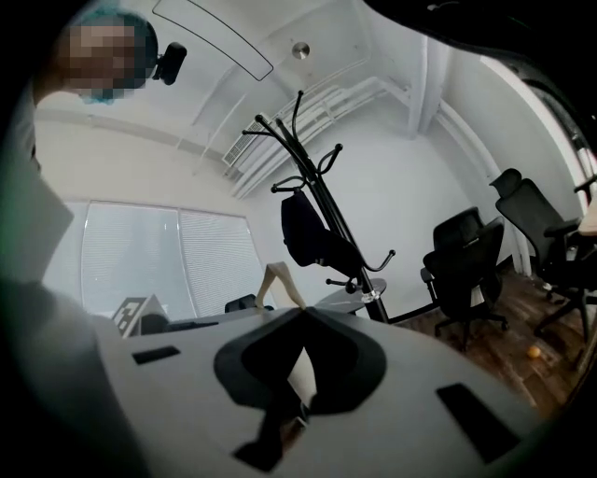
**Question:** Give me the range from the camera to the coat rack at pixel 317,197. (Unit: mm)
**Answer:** 415 mm

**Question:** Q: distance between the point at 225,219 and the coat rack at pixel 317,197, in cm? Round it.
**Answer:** 199 cm

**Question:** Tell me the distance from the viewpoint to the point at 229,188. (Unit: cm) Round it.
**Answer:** 230 cm

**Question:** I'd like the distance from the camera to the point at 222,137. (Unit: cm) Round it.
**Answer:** 185 cm

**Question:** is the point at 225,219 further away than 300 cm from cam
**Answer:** No

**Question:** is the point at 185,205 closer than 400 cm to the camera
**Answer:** Yes

